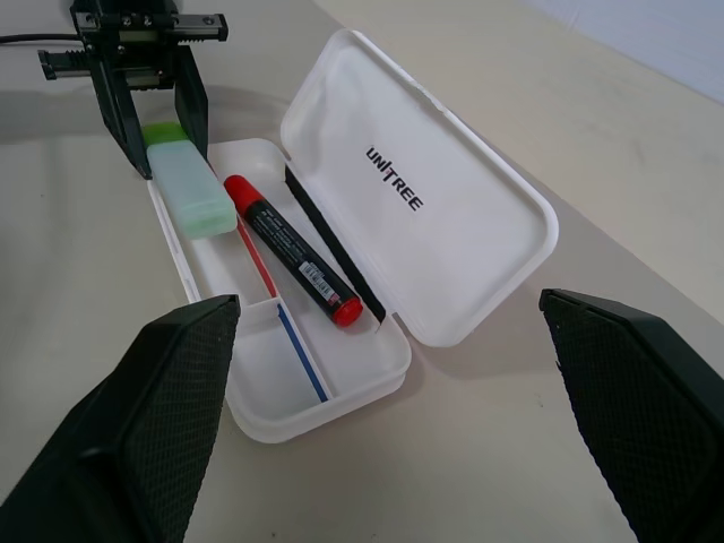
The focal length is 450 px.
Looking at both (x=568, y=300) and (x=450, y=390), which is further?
(x=450, y=390)

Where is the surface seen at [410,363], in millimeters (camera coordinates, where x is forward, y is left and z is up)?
(224, -27, -47)

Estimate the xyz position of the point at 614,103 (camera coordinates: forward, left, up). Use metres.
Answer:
(0.535, -0.310, 0.200)

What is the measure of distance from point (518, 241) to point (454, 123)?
0.224 feet

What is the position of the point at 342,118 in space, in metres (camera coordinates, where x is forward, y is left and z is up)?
(0.282, 0.009, 0.095)

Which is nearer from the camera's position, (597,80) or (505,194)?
(505,194)

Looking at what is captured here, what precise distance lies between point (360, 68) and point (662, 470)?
0.26 meters

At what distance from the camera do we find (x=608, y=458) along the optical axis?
7.6cm

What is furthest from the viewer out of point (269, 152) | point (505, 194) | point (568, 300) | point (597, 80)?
point (597, 80)

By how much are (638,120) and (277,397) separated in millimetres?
526

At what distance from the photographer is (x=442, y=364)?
0.24 metres

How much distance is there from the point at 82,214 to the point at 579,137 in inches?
17.88

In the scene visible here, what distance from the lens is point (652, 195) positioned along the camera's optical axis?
1.340 feet

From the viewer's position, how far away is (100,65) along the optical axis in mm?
242

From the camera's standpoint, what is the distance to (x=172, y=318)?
0.260 feet

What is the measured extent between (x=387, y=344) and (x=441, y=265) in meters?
0.05

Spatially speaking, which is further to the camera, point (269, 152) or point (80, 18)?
point (269, 152)

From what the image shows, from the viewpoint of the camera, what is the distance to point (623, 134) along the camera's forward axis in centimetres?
48.4

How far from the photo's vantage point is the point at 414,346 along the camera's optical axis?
241 mm

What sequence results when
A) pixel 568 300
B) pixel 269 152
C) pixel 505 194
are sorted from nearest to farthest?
pixel 568 300 < pixel 505 194 < pixel 269 152

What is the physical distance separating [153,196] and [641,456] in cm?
27.0

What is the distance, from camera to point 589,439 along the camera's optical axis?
0.08 meters

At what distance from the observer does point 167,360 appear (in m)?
0.07
